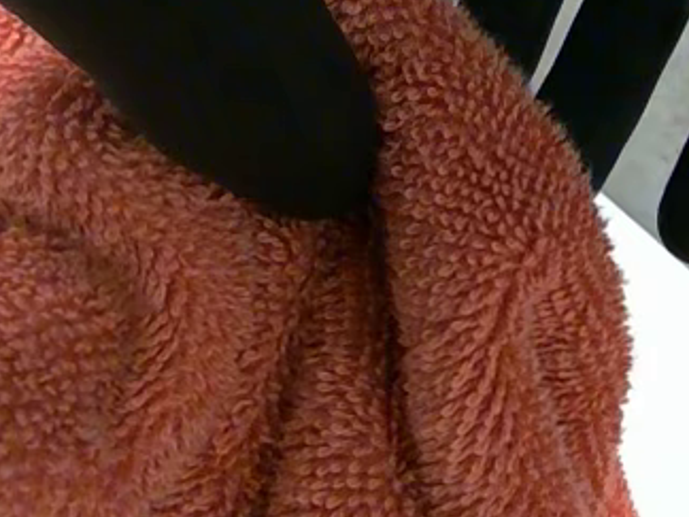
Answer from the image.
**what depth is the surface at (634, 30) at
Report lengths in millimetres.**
Roughly 128 mm from the viewpoint.

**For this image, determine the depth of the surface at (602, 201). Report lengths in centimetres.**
Maybe 66.6 cm.

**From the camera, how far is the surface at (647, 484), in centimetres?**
Roughly 38.5 cm.

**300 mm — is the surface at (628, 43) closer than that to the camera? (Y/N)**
Y

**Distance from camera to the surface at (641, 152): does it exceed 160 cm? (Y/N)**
N

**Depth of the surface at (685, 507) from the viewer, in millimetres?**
Around 380 mm.

